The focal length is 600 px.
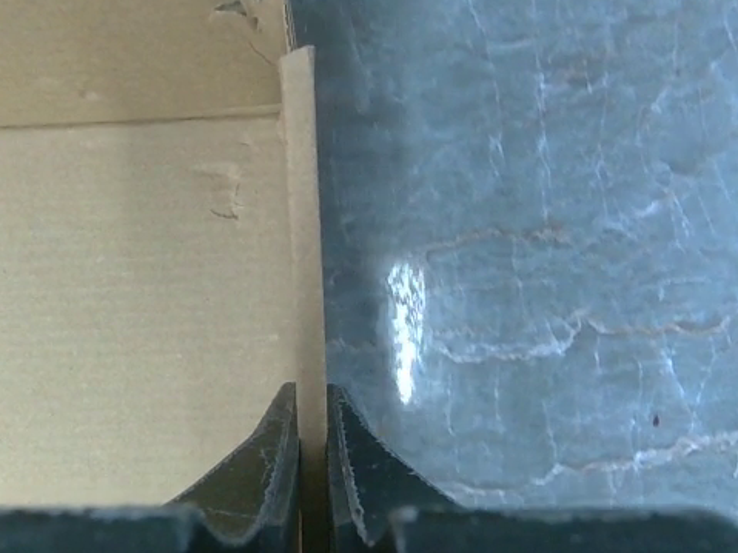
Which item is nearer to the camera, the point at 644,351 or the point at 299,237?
the point at 299,237

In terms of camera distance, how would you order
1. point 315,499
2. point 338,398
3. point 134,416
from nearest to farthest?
point 315,499 → point 338,398 → point 134,416

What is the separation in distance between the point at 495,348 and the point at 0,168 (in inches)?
5.38

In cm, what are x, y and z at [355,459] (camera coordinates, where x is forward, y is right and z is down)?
(9.3, -0.2, 2.9)

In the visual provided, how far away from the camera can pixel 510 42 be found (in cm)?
16.0

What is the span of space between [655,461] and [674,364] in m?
0.028

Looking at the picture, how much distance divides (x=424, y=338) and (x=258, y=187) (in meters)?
0.060

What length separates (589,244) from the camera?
0.545 ft

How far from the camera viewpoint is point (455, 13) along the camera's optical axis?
0.158m

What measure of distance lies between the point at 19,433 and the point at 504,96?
0.508ft

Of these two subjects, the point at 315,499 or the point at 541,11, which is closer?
the point at 315,499

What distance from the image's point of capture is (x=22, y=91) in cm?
12.9

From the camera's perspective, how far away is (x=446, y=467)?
169mm

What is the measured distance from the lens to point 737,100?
6.54 inches

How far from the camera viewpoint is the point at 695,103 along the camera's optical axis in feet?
0.542

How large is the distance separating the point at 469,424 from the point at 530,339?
0.029 metres

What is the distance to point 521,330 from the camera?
16.7 centimetres

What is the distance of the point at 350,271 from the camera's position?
16.2 centimetres

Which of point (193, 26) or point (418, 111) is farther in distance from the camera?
point (418, 111)

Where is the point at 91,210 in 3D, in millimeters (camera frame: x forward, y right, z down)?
(148, -70, -17)

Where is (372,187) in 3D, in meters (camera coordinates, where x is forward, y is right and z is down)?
(0.160, 0.001, -0.023)

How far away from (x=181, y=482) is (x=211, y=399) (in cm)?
2.5

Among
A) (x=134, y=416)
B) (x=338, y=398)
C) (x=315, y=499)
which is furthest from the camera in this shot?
(x=134, y=416)
